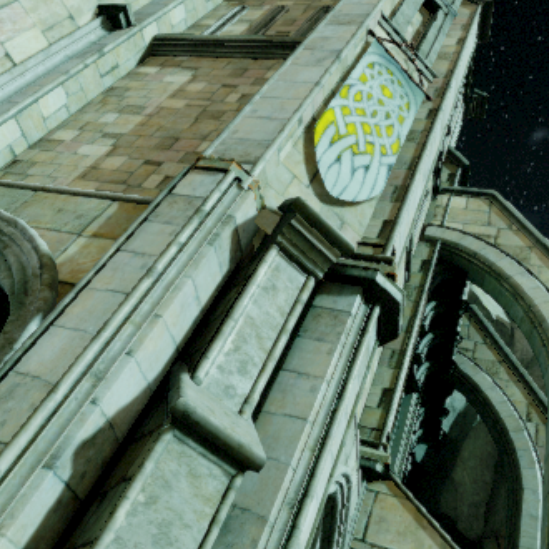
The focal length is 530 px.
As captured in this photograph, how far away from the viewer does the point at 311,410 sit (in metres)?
4.76

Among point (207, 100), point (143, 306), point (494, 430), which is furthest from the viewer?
point (494, 430)

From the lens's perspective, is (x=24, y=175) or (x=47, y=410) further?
(x=24, y=175)

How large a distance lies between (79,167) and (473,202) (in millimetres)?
10327

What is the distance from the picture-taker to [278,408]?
483 centimetres

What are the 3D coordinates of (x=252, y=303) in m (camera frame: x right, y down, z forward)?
(-0.20, 0.30, 5.01)

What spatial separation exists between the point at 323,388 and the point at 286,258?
1408mm

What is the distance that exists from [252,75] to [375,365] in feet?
18.5

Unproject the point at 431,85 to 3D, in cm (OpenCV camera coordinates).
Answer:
(291, -339, 1008)

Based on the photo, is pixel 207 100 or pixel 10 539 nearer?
pixel 10 539

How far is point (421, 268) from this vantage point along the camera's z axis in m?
12.5

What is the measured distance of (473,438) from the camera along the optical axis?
708 inches

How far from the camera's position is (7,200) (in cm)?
619

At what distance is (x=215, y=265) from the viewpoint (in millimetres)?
5203

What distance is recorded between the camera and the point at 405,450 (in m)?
13.7

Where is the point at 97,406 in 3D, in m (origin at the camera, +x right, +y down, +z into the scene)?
(-1.26, 0.97, 3.82)

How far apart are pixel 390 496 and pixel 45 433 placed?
6.41 meters

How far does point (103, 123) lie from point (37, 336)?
5.41 meters

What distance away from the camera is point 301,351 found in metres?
5.32

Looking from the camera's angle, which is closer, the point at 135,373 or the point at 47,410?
the point at 47,410

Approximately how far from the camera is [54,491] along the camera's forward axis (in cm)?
349

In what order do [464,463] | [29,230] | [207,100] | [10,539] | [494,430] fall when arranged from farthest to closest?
[464,463], [494,430], [207,100], [29,230], [10,539]

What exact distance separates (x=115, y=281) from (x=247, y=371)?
52.7 inches
